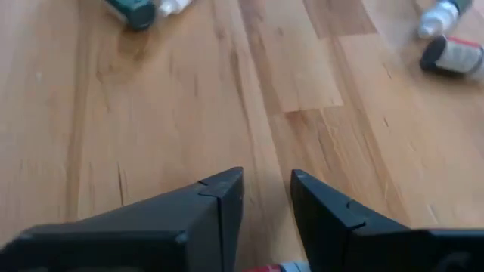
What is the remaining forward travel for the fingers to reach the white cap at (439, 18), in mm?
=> 63 millimetres or so.
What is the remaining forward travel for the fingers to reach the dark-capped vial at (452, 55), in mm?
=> 46 millimetres or so.
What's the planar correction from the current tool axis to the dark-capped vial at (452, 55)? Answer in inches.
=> The gripper should go 4.1 inches to the right and 2.0 inches up.
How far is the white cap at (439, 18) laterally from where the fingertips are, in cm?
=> From here, 10.2 centimetres to the right.
